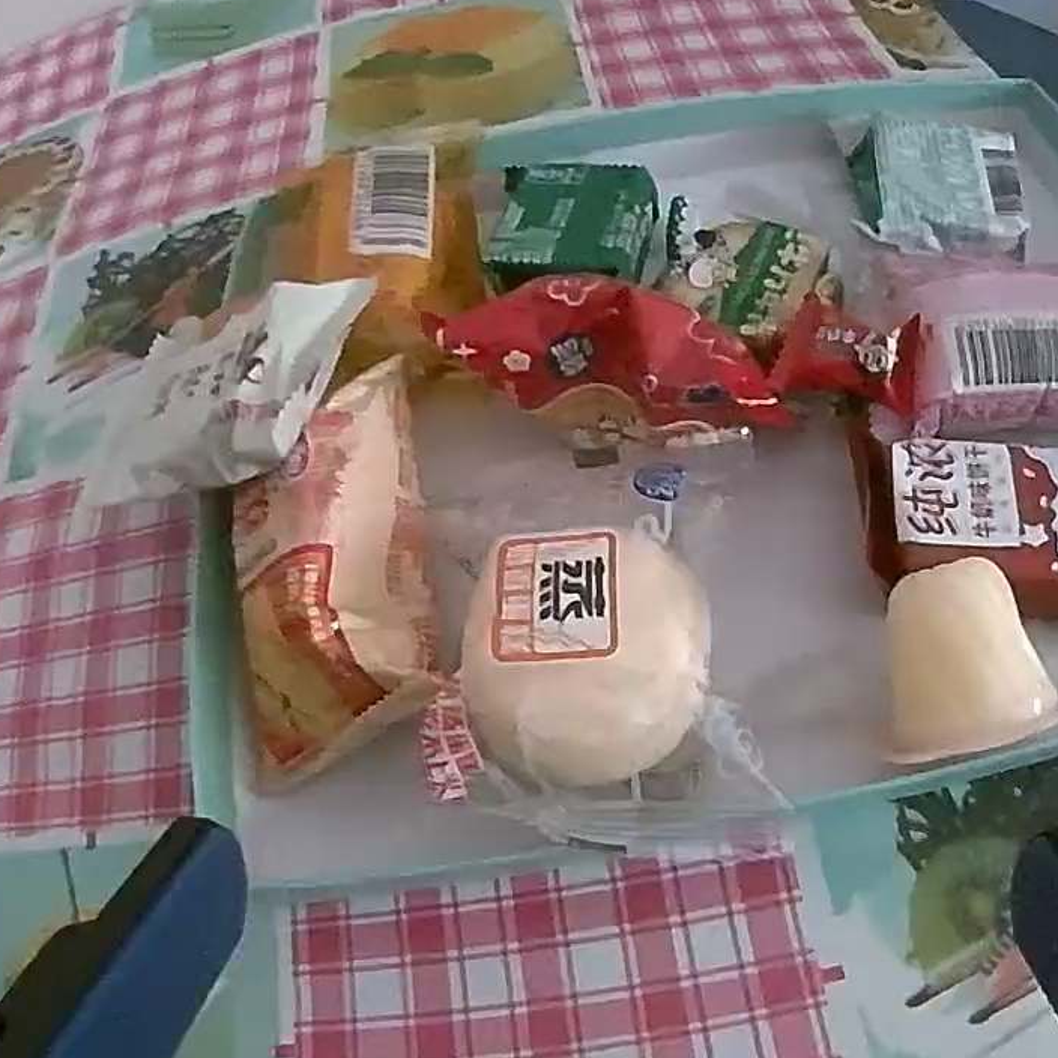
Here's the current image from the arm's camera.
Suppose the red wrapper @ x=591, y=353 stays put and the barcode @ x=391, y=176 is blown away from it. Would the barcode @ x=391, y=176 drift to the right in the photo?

no

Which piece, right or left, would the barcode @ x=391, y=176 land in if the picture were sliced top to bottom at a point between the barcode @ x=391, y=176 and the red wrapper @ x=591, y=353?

left

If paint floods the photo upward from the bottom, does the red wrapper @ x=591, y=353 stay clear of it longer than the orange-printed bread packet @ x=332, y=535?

yes

